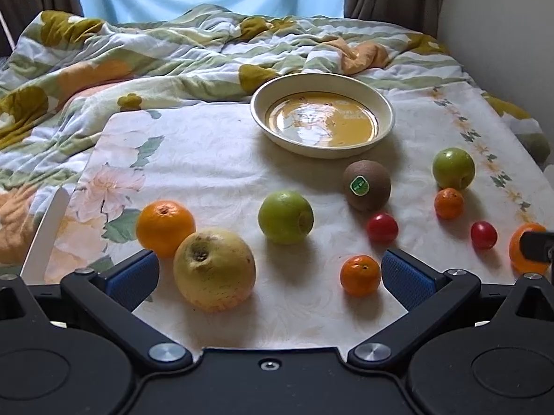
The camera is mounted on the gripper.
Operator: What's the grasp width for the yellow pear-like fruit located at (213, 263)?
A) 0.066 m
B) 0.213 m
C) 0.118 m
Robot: A
